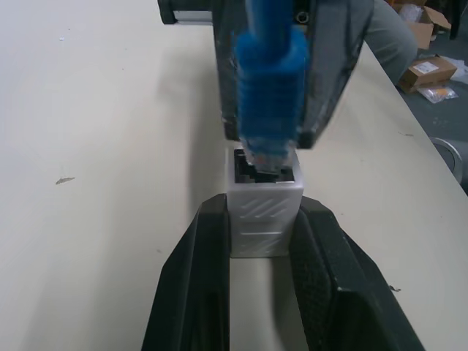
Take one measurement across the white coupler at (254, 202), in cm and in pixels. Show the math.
Physical span ≈ 2.0 cm
Edge pixels: (227, 201), (299, 205)
Span in pixels = √((299 - 227)² + (205 - 201)²) = 72 px
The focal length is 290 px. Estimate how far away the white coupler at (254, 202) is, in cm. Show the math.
Depth = focal length × physical span / span in pixels = 290 × 2.0 / 72 = 8.1 cm
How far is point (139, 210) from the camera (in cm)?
11.8
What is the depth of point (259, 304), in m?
0.091
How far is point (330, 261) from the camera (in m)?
0.063
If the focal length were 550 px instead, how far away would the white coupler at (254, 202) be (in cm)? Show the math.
Depth = focal length × physical span / span in pixels = 550 × 2.0 / 72 = 15.3 cm
